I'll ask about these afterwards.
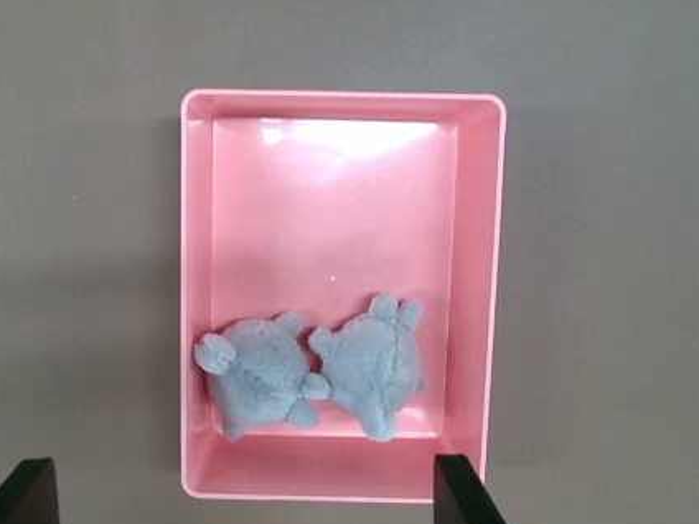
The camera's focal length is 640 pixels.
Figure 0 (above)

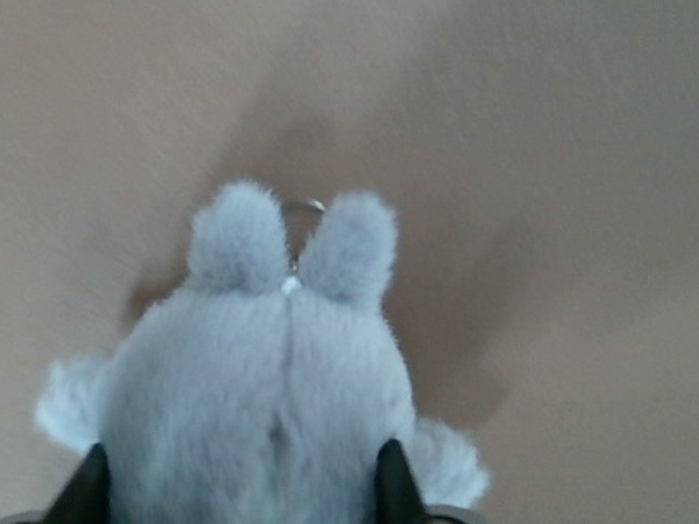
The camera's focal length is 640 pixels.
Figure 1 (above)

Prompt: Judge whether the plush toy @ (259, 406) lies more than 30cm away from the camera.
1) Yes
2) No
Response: 2

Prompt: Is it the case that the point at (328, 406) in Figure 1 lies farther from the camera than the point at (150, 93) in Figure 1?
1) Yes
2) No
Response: 2

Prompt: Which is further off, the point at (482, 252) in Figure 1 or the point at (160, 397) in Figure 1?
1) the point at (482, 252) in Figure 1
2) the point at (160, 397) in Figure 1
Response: 1

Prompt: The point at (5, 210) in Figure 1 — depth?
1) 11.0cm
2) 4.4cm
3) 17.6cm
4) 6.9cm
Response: 3

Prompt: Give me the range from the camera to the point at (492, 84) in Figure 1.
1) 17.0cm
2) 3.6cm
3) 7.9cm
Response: 1

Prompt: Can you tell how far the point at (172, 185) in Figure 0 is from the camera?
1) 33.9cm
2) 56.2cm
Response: 2

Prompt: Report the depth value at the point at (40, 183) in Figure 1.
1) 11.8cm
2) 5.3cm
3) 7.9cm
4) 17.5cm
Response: 4

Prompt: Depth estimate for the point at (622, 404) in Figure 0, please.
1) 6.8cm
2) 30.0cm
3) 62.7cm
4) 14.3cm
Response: 3

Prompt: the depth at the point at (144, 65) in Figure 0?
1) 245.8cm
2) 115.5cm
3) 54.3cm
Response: 3

